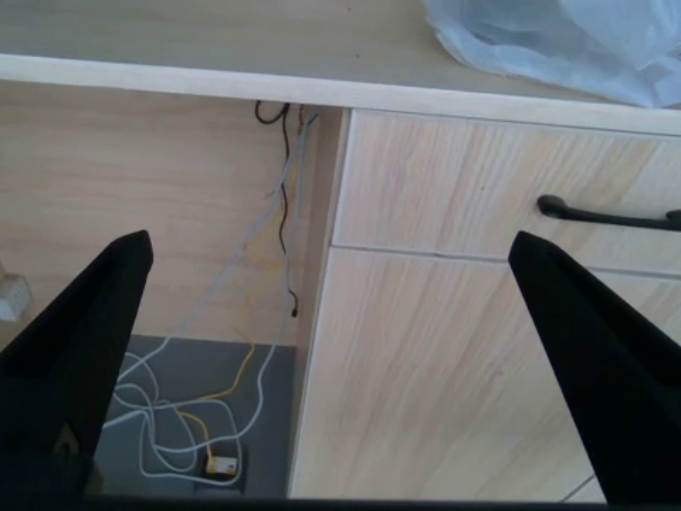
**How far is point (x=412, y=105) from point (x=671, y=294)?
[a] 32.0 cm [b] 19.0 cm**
[a] 32.0 cm

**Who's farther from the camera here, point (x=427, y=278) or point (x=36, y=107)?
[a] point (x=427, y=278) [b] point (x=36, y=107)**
[b] point (x=36, y=107)

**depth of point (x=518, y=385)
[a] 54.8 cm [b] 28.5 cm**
[a] 54.8 cm

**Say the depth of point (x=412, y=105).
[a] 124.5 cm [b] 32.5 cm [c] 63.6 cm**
[b] 32.5 cm

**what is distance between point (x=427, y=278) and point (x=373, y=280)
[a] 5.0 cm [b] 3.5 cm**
[a] 5.0 cm

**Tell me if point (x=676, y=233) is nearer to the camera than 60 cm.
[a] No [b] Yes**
[b] Yes

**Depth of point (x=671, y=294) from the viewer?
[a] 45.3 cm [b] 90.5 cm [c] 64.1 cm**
[a] 45.3 cm

